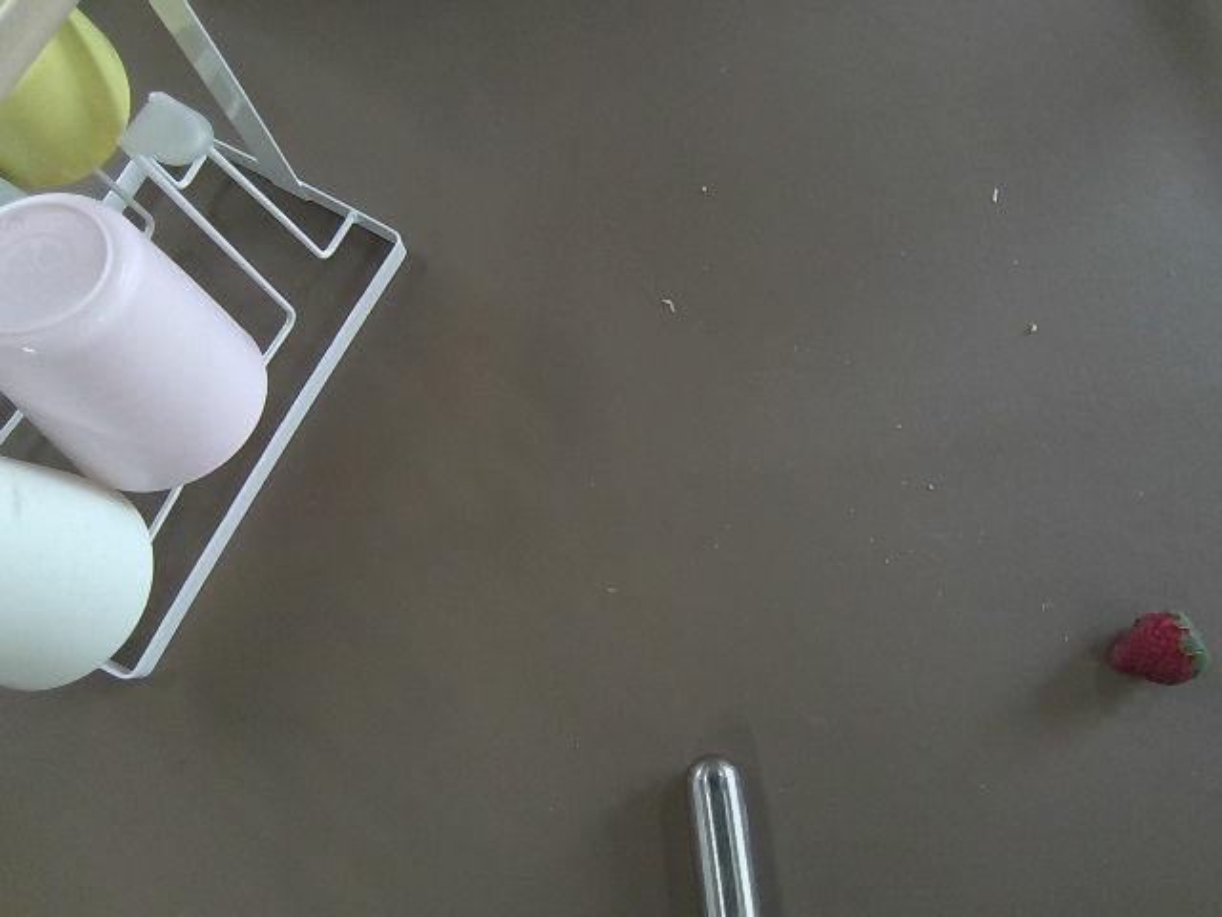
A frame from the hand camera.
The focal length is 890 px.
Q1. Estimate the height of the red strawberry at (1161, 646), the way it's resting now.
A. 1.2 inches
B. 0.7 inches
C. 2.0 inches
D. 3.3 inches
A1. A

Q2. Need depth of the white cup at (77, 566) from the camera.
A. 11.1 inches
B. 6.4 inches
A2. A

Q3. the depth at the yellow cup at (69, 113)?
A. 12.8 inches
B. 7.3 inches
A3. A

